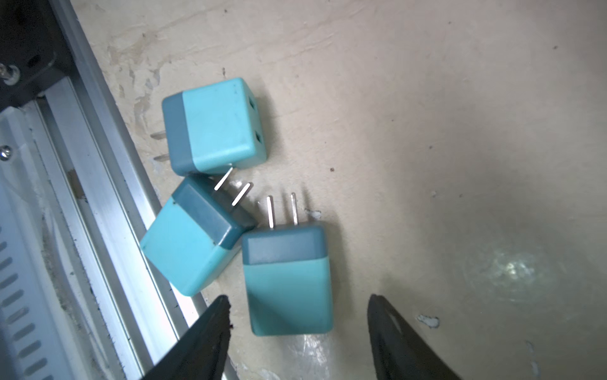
### What horizontal-and-vertical displacement aligns the gripper with the blue plug at pixel 285,259? (in cm) Count right and up as positive.
[-0.7, 1.7]

### What's the forward offset of the blue plug at pixel 285,259 from the fingertips along the tool axis? (in cm)
1.2

